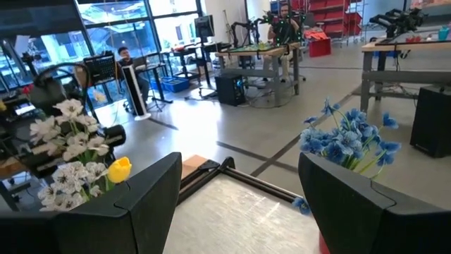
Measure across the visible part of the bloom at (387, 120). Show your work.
Actual size ≈ 2.7 cm
Edge pixels: (382, 116), (395, 128)
Size in pixels = sqrt((395 - 382)^2 + (128 - 116)^2) = 18 px
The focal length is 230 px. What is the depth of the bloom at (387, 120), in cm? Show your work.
Depth = focal length * actual size / size in pixels = 230 * 2.7 / 18 = 34.5 cm
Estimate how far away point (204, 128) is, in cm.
314.8
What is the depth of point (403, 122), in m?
2.419
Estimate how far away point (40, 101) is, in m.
0.437
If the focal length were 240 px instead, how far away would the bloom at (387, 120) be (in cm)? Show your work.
Depth = focal length * actual size / size in pixels = 240 * 2.7 / 18 = 36.0 cm
